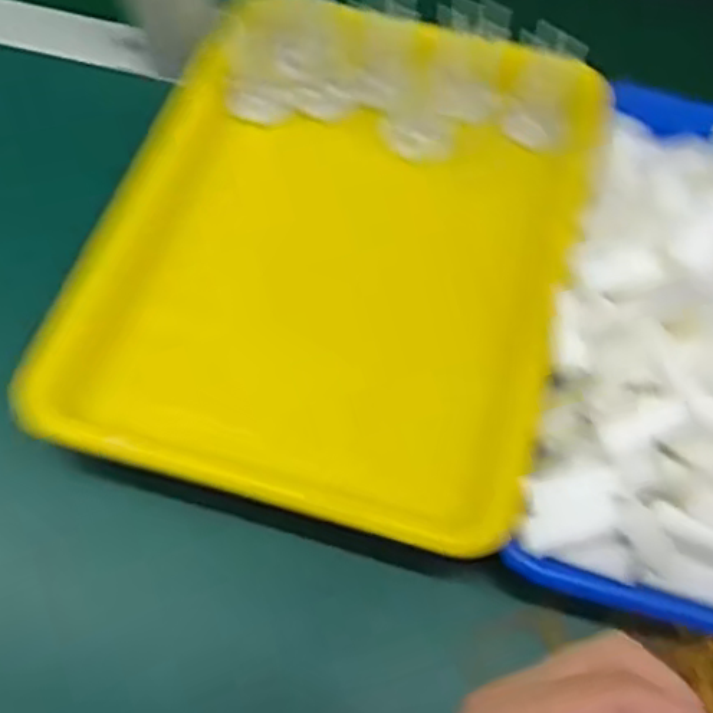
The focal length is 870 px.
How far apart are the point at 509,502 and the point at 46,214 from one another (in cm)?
41.7

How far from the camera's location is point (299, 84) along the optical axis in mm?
542

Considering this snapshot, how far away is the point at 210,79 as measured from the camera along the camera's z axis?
1.837 ft

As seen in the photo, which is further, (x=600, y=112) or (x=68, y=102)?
(x=68, y=102)

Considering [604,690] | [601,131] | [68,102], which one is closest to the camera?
[604,690]

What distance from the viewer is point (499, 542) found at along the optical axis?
0.412 meters

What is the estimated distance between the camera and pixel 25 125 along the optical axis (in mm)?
630

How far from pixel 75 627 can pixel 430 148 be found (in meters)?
0.440

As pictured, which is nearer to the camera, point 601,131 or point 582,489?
point 582,489

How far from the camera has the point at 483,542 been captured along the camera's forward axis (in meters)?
0.413

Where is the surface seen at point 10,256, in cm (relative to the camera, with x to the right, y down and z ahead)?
(-25.0, -7.4, 64.7)

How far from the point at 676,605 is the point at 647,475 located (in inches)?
2.51

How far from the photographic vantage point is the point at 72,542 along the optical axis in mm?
676

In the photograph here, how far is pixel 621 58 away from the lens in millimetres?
1420

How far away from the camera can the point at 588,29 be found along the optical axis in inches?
57.20

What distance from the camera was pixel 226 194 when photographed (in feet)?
1.785

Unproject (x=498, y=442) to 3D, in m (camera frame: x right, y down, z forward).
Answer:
(0.073, 0.043, 0.444)

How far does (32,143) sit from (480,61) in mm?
326

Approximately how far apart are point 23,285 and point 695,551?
1.621 feet

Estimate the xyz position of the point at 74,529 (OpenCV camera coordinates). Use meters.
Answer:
(-0.210, 0.129, 0.677)

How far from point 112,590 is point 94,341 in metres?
0.274

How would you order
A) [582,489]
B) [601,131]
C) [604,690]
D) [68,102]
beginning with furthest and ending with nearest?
[68,102] > [601,131] > [582,489] > [604,690]

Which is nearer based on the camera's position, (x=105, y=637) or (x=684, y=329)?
(x=684, y=329)
